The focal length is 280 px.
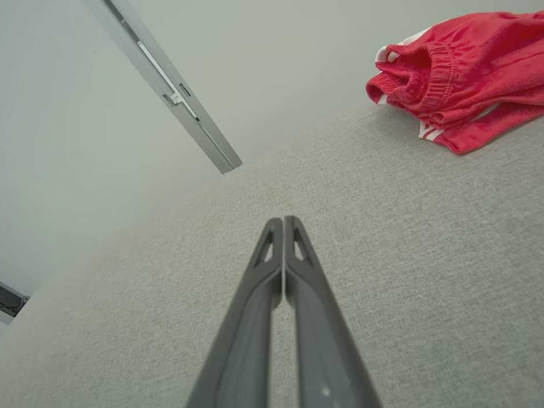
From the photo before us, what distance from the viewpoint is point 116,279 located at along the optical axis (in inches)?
15.22

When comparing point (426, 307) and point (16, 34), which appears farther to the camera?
point (16, 34)

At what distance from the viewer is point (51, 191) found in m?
0.838

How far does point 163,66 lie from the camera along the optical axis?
668 millimetres

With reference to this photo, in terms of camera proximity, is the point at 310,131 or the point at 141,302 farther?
the point at 310,131

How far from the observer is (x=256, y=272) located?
0.080 metres

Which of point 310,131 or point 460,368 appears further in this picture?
point 310,131

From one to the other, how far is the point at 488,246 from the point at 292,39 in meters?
0.632

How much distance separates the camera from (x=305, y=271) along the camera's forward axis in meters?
0.079

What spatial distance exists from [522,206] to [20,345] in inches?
24.91

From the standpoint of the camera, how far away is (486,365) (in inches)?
5.32

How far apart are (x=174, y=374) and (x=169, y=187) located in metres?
0.695

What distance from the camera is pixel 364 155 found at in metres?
0.300

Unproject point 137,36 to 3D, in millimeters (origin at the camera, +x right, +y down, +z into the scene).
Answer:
(-310, -387, 636)

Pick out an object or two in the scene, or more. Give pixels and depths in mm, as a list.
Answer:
- garment (495, 73): 218 mm

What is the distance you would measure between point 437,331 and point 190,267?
0.794 ft

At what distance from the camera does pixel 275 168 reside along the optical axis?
0.388m

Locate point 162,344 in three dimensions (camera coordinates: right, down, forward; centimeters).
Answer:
(-10.0, 12.8, 25.4)
